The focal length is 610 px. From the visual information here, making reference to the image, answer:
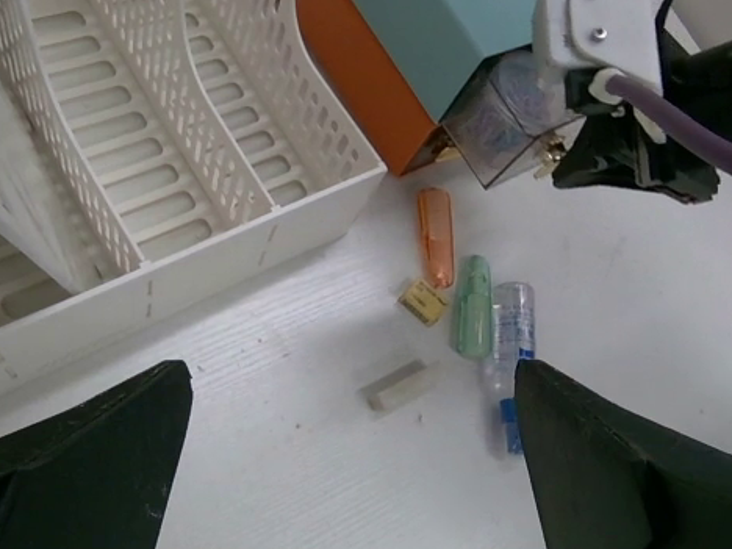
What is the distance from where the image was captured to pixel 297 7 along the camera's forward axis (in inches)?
20.10

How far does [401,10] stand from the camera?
0.42m

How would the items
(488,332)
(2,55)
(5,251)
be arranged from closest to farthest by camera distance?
(2,55)
(5,251)
(488,332)

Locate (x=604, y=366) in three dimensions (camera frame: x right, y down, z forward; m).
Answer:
(0.198, 0.077, 0.501)

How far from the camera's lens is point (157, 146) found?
443 millimetres

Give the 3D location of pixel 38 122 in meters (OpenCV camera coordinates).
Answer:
(-0.201, -0.093, 0.380)

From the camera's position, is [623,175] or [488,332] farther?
[488,332]

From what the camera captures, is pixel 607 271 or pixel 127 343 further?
pixel 607 271

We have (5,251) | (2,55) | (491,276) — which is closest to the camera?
(2,55)

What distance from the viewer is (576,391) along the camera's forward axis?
0.11 meters

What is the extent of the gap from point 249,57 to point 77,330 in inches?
9.90

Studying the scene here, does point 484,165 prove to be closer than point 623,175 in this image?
No

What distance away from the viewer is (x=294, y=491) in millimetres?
383

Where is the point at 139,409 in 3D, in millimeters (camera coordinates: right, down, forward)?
(-44, 26, 118)

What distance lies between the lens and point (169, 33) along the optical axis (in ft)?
1.23

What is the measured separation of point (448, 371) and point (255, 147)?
0.730ft

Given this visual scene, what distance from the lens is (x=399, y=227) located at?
0.49 metres

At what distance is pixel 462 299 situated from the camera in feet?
1.55

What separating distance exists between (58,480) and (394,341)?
368 mm

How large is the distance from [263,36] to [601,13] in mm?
264

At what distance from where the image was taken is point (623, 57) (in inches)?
9.70

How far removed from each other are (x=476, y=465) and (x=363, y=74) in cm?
30.4

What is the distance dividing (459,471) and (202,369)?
190mm
